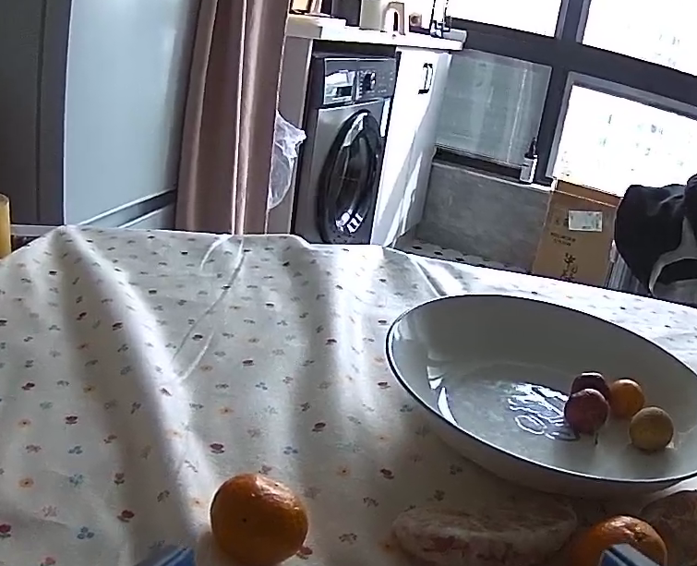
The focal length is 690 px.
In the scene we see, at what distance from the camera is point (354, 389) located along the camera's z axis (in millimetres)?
398

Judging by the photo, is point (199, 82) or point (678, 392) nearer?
point (678, 392)

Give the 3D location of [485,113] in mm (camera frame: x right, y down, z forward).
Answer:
(596, -773, 2979)

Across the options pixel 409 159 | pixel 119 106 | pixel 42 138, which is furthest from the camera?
pixel 409 159

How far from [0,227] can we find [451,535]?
1.418 feet

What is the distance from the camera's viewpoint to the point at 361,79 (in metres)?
1.964

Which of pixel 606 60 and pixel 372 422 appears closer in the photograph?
pixel 372 422

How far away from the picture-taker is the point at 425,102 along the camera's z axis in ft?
8.639

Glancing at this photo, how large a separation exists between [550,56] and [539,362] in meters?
2.628

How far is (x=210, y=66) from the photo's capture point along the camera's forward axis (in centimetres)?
125.5

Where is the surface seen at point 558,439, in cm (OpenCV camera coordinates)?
(11.9, 8.7, 37.1)

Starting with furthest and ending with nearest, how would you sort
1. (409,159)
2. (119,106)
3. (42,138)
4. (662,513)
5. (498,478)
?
(409,159) → (119,106) → (42,138) → (498,478) → (662,513)

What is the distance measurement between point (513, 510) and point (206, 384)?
0.614 feet

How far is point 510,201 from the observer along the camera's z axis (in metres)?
2.861

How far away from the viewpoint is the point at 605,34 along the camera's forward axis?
2.626 meters

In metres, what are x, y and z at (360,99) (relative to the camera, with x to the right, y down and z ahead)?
(0.030, -0.552, 2.007)

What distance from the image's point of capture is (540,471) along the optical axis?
11.44 inches

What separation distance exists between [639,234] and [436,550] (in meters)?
1.178

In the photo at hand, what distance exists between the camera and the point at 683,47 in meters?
2.516

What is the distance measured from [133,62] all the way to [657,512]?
1.065m

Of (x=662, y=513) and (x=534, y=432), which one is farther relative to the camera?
(x=534, y=432)

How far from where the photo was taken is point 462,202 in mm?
2988

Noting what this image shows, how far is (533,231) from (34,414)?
8.799 feet
